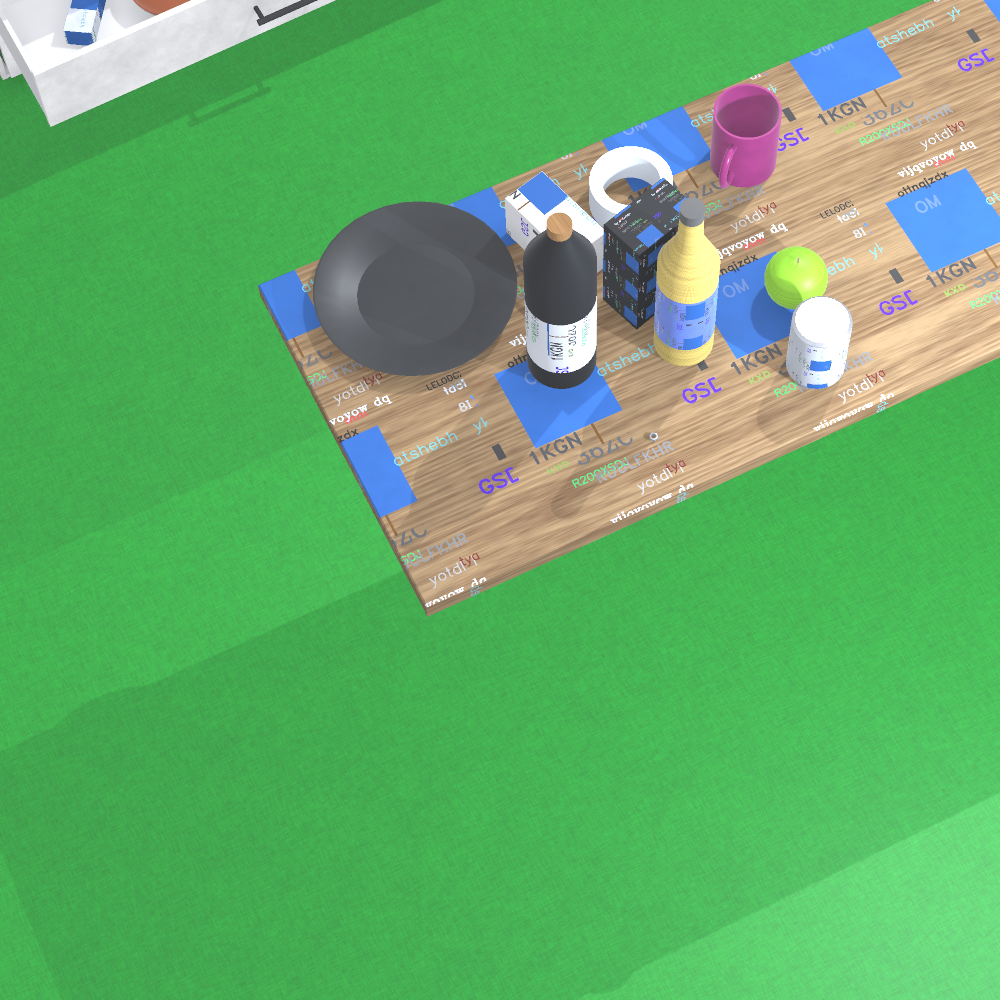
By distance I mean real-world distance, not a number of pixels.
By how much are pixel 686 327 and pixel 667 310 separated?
0.119 ft

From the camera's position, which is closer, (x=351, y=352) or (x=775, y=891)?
(x=351, y=352)

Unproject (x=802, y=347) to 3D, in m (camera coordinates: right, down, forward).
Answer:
(0.370, -0.187, 3.068)

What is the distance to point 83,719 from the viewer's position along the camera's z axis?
3708 mm

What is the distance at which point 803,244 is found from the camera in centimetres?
324.4

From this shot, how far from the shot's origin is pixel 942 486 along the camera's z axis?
151.19 inches

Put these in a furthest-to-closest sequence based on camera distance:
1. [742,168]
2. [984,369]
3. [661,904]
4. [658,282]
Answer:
[984,369] → [661,904] → [742,168] → [658,282]

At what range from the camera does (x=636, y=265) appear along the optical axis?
10.048ft

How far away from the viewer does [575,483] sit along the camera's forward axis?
309.6 cm

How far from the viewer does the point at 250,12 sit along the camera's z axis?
13.184ft

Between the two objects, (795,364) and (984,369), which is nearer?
(795,364)

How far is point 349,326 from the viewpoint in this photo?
10.486ft

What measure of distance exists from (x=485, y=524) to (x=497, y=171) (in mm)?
1200

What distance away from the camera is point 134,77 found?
400.7 centimetres

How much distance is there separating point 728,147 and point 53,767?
1352mm

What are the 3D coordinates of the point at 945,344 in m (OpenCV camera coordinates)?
(0.563, -0.197, 3.170)

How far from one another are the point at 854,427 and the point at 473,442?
0.963 m
